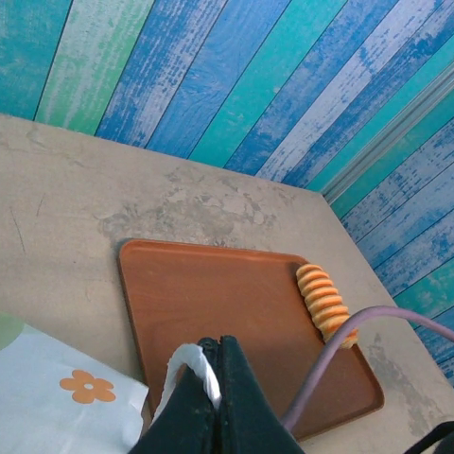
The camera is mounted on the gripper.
Do I correct left or right to get aligned with the brown tray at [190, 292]?
left
In the direction the gripper is pointing, how far off is the brown tray? I need it in millimetres. Roughly is fine.
313
